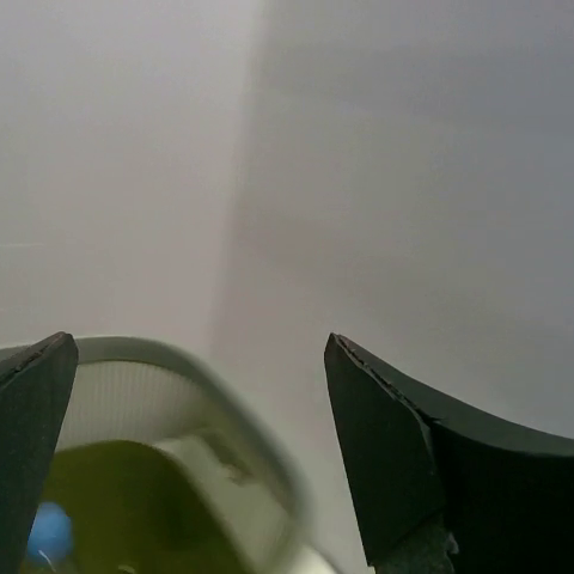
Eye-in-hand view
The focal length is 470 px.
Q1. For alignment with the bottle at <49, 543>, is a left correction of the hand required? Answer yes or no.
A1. yes

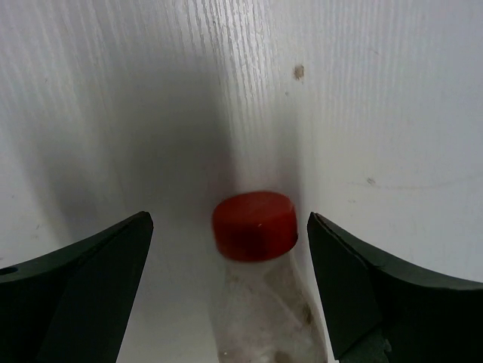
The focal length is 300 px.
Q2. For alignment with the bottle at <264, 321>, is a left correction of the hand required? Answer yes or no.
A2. no

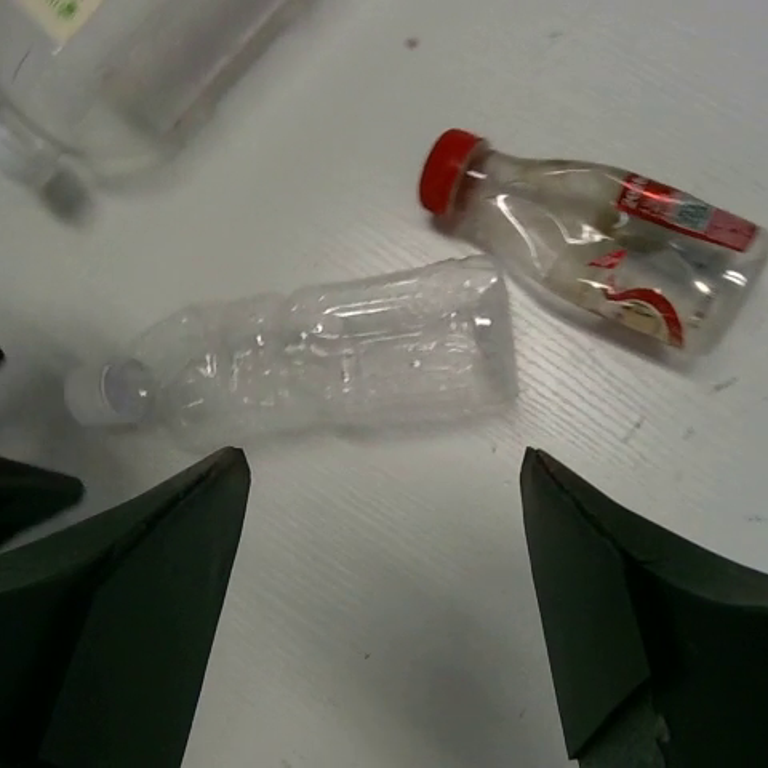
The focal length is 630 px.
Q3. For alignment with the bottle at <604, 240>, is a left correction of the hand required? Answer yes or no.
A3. no

